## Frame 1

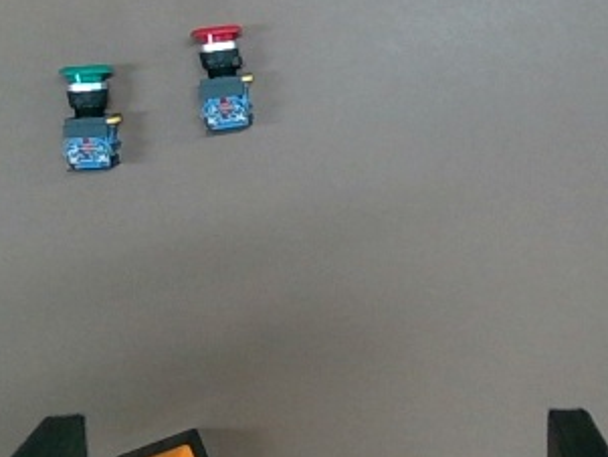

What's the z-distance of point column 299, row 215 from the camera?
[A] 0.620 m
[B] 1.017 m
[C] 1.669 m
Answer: A
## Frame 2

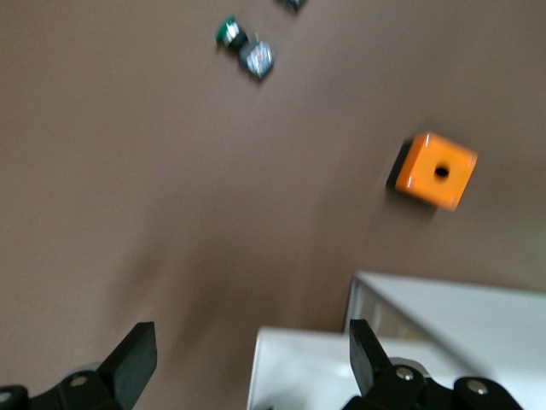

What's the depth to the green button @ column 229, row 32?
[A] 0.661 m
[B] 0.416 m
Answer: B
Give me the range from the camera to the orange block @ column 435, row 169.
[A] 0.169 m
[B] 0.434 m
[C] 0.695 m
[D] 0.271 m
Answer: B
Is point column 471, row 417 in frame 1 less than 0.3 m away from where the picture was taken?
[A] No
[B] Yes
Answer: A
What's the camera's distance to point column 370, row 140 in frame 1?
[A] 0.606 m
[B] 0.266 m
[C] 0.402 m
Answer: A
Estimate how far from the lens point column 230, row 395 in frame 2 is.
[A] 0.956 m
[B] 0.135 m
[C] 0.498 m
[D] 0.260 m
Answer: C
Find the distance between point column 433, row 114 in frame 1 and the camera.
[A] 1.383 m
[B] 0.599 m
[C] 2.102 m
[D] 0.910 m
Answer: B
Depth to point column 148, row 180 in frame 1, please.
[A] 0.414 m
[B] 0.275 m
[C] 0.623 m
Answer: C
